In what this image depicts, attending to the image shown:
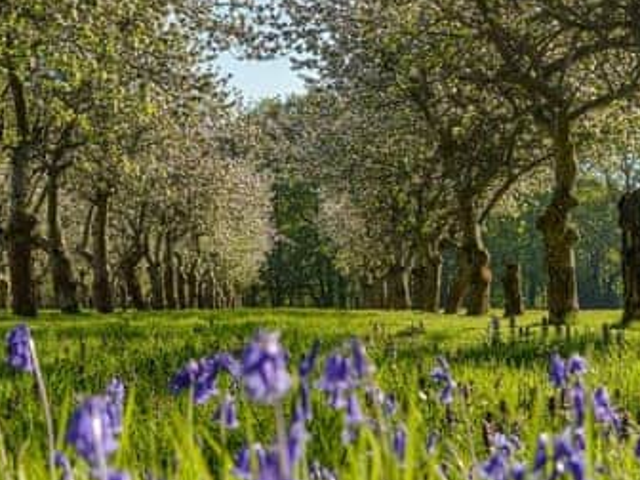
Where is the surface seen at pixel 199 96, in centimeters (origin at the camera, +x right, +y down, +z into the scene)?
(-367, -436, 2937)

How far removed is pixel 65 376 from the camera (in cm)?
909

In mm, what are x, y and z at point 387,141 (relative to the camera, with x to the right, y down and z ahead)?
(2813, -4092, 40442)

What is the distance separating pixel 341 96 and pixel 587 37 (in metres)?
12.3

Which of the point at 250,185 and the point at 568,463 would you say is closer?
the point at 568,463

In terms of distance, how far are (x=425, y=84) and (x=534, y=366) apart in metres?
23.1

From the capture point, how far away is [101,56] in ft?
75.3

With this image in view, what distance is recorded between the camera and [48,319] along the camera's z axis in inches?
1062

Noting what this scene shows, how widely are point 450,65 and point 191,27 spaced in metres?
7.79

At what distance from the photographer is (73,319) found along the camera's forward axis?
28.2 metres

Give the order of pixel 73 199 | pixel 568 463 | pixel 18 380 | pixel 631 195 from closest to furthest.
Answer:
pixel 568 463
pixel 18 380
pixel 631 195
pixel 73 199

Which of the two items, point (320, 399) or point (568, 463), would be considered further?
point (320, 399)

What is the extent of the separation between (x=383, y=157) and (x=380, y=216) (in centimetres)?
858

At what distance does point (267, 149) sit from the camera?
189ft

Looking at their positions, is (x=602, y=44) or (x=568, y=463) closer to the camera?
(x=568, y=463)

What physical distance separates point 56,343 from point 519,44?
50.1 ft

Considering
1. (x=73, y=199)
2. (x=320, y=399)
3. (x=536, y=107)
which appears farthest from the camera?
(x=73, y=199)

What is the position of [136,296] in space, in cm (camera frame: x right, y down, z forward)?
(-1005, 304, 5363)

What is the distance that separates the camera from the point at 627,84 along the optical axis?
83.7 ft

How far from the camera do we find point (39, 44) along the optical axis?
21307 millimetres

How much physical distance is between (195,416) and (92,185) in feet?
124

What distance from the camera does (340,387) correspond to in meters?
2.17

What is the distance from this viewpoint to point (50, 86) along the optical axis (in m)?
24.8
